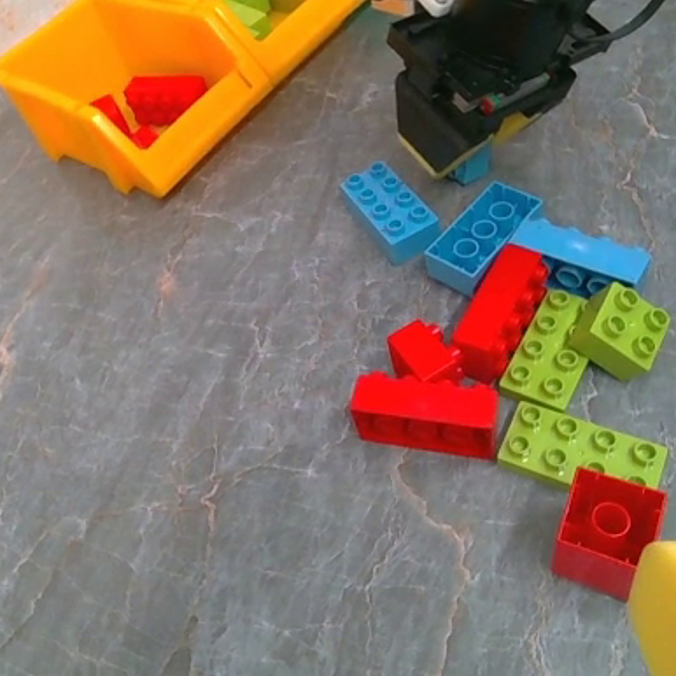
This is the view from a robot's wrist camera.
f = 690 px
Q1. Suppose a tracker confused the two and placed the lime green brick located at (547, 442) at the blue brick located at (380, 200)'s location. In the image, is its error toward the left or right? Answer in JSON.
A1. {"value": "left"}

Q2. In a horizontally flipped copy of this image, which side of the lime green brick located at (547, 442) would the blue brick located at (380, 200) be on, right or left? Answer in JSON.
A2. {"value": "right"}

